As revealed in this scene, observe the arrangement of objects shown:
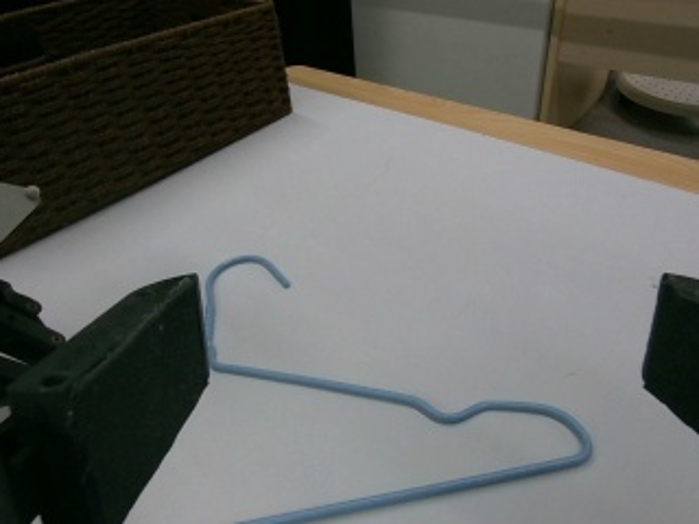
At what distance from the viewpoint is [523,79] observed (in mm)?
1394

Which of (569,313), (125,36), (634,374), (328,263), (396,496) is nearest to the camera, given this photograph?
(396,496)

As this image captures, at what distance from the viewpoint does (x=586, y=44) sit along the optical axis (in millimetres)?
1257

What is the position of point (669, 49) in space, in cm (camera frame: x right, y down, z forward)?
(80.7, -53.7, 113.6)

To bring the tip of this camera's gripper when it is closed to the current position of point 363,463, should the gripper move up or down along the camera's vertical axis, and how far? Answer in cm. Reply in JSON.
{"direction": "down", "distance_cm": 9.0}

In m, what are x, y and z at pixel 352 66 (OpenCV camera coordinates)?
(0.013, -0.628, 1.524)

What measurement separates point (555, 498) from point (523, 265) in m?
0.157

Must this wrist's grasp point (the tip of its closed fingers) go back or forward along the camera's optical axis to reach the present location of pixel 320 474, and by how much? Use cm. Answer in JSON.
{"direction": "forward", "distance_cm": 11.7}

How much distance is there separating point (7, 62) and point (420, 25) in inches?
48.72

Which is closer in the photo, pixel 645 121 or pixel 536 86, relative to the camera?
pixel 536 86

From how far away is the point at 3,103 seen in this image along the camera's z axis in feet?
1.171

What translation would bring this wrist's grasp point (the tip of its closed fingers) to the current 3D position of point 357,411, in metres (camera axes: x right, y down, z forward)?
(-0.012, 0.071, 0.140)

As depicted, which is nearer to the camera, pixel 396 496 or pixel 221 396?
pixel 396 496

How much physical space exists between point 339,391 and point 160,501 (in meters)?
0.100

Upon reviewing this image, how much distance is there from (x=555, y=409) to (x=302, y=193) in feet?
0.896

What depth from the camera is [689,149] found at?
55.26 inches

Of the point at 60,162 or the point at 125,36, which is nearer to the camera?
the point at 60,162

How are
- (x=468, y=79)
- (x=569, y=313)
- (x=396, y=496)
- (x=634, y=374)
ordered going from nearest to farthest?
1. (x=396, y=496)
2. (x=634, y=374)
3. (x=569, y=313)
4. (x=468, y=79)

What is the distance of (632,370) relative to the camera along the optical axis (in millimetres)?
248

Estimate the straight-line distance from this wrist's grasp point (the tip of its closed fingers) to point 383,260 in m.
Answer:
0.230

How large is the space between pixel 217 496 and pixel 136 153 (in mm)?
320

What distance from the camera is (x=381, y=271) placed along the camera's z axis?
0.332 metres

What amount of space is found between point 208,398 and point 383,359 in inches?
3.96

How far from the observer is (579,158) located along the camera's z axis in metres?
0.435

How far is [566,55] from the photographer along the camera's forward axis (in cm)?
130.6

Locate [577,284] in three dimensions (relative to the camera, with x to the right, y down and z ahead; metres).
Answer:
(0.150, 0.015, 0.301)

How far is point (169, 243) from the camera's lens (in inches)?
15.28
